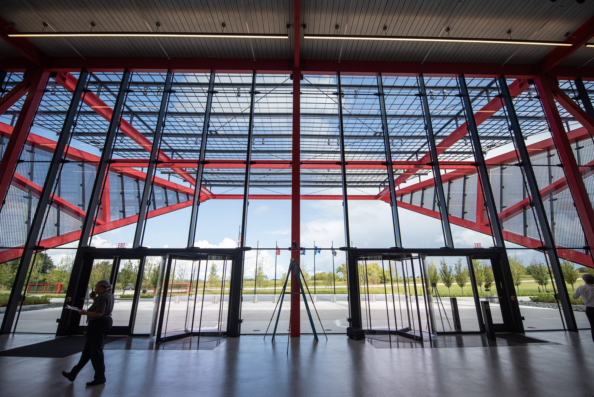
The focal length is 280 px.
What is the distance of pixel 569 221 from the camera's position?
28.1 ft

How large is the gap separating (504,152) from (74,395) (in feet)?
40.0

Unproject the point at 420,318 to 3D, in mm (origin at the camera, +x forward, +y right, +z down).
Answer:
(7105, 3166, 3060)

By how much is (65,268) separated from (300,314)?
7.00 metres

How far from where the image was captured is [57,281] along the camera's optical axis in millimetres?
8102

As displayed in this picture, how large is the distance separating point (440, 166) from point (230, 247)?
719cm

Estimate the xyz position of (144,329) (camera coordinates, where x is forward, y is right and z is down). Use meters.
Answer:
(7.92, -4.34, 3.72)

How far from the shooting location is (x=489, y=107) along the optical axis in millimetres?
10219

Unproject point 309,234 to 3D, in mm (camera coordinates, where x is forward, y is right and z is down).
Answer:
(8586, 384, 1101)

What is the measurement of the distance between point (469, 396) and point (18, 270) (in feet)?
35.6

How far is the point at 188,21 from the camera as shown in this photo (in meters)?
8.57

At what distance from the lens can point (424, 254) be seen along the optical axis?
7.62 metres

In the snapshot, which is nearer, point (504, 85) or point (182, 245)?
point (182, 245)

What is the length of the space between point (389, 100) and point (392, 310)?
25.1ft

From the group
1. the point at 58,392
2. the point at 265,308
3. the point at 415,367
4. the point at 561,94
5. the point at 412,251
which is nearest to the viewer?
the point at 58,392

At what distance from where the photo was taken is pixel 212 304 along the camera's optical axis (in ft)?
24.6

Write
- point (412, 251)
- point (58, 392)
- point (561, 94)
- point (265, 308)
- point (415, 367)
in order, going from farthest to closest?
point (265, 308)
point (561, 94)
point (412, 251)
point (415, 367)
point (58, 392)

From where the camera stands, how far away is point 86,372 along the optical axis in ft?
15.2

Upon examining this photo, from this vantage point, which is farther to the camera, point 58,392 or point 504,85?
point 504,85

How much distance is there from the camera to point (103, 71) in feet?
32.5

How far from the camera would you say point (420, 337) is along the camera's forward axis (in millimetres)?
6758

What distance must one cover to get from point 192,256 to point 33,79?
8487 mm

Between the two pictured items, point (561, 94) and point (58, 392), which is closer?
point (58, 392)
